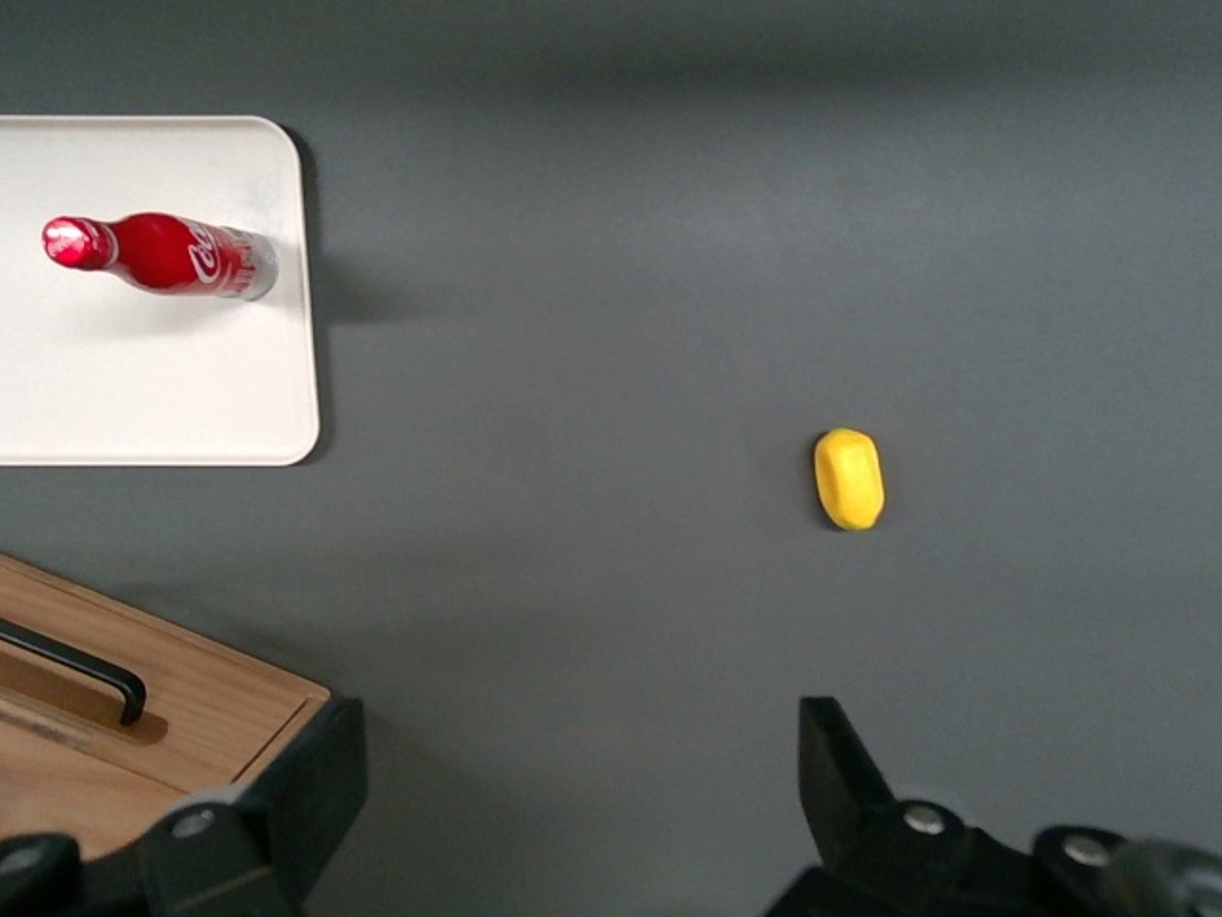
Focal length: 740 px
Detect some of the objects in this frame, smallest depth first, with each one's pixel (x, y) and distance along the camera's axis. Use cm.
1. red bottle: [155, 253]; 43.6 cm
2. wooden drawer box: [214, 715]; 54.9 cm
3. yellow oval object: [846, 465]; 56.1 cm
4. white tray: [94, 369]; 58.9 cm

